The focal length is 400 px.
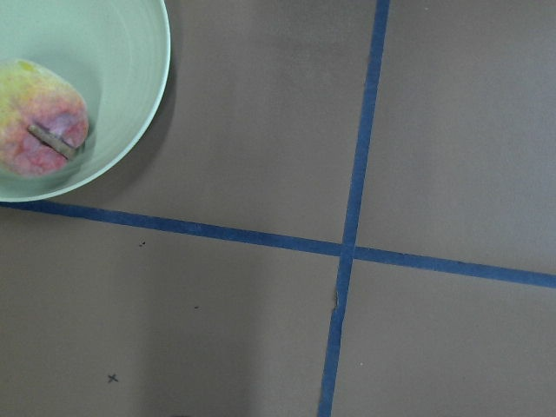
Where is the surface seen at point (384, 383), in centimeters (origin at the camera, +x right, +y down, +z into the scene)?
(8.1, 13.6, 31.0)

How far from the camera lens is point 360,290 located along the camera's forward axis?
1.026ft

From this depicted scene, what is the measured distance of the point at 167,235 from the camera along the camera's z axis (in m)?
0.32

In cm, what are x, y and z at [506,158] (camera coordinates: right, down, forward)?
(17.8, -3.8, 31.4)

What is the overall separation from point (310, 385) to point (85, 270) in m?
0.20

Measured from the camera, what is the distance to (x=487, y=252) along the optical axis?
0.31 m

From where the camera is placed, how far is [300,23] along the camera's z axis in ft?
1.05

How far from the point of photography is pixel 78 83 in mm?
317

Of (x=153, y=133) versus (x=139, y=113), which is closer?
(x=139, y=113)

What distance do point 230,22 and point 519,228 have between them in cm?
27.9

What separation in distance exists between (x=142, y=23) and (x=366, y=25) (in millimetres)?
174

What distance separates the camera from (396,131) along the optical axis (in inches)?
12.44

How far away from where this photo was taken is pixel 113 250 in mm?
318

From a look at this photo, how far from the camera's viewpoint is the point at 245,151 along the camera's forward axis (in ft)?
1.04

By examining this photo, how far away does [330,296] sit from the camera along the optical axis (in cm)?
31.3

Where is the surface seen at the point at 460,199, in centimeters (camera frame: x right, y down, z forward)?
(14.2, -0.6, 31.3)

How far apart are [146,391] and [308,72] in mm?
282

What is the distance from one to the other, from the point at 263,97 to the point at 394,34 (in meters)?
0.12

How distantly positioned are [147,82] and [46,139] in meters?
0.08
